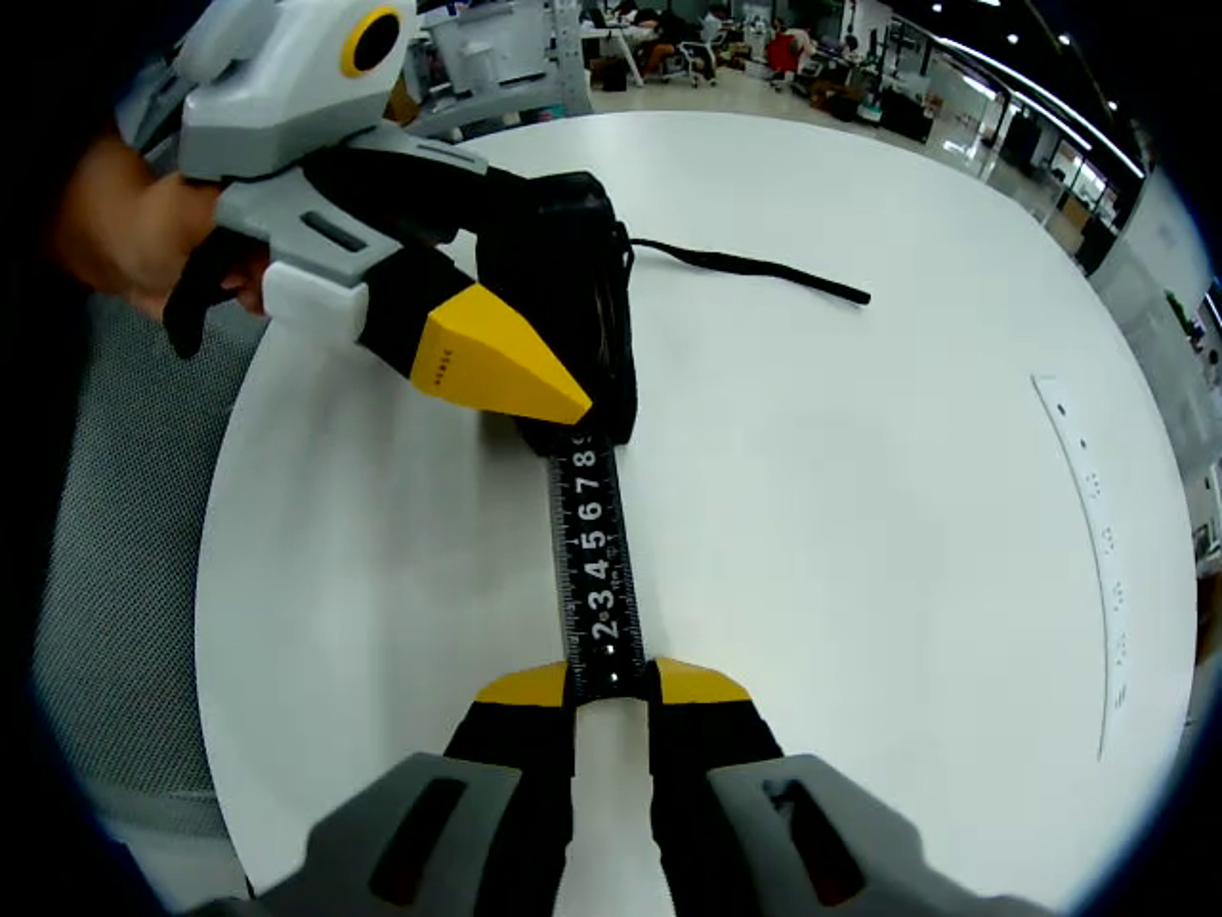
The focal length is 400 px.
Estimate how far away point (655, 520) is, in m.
0.14
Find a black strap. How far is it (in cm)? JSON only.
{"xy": [707, 258], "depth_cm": 19.4}
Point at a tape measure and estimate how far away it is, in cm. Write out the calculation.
Position in the image: (596, 591)
Edges: (558, 572), (628, 562)
Apparent size = √((628 - 558)² + (572 - 562)²) = 71 px
Real size ≈ 2.1 cm
Distance from the camera = focal length × real size / apparent size = 400 × 2.1 / 71 = 11.8 cm
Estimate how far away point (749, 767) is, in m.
0.06
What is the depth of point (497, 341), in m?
0.09
